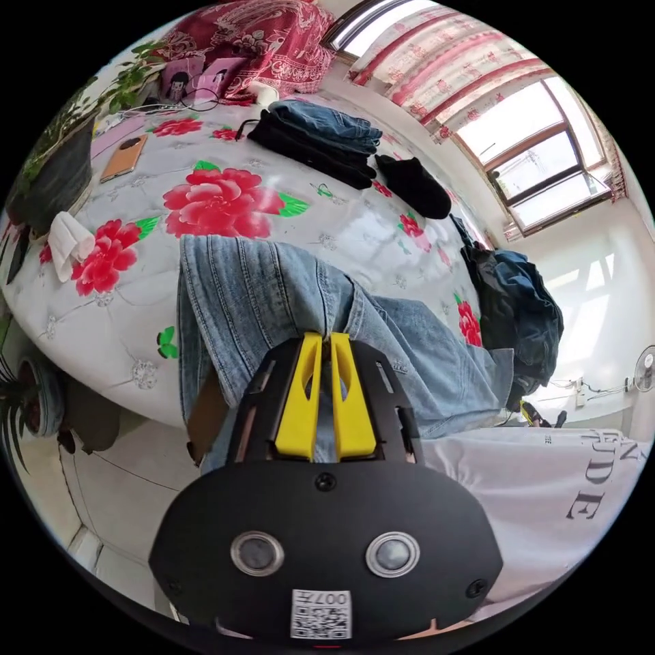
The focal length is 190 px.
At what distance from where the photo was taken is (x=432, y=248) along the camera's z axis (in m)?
0.643

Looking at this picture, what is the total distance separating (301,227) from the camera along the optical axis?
1.134ft

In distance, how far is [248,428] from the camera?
0.064 m

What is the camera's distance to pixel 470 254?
2.862ft

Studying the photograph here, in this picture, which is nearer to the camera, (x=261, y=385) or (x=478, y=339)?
(x=261, y=385)

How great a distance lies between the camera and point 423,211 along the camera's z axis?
668mm

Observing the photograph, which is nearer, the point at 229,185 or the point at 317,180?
the point at 229,185

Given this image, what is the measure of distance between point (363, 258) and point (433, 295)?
28.4cm

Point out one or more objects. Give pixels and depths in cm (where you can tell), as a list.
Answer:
- bed (382, 232): 48.4 cm
- jeans (273, 293)

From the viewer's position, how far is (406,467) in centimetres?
4.9

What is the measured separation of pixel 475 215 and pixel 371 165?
2234mm

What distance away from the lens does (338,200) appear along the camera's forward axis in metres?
0.426

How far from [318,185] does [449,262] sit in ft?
2.053

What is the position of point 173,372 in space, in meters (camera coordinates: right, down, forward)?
(-0.200, 0.051, 0.192)

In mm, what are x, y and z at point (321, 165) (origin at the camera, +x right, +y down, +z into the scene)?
(-27, -463, 414)

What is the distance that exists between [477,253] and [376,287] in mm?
971

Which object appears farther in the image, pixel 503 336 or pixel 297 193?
pixel 503 336

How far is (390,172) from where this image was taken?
0.595 meters
